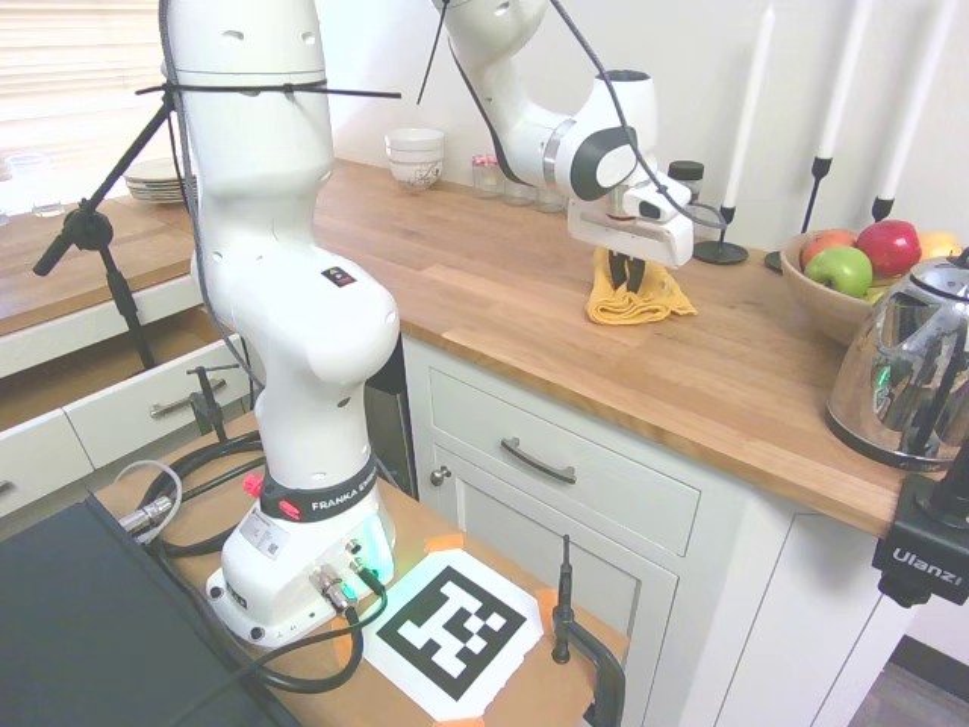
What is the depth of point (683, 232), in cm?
80.1
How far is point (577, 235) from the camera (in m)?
0.930
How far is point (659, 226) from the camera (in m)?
0.800
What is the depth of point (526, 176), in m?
0.775
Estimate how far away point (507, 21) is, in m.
0.549
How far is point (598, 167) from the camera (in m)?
0.704
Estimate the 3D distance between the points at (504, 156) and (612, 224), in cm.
19.7
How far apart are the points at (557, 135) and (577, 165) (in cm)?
5.0
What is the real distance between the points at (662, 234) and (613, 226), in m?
0.080
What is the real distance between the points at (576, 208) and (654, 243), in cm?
13.7
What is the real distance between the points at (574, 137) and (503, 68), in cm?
11.5
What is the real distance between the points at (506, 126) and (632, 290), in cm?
32.6
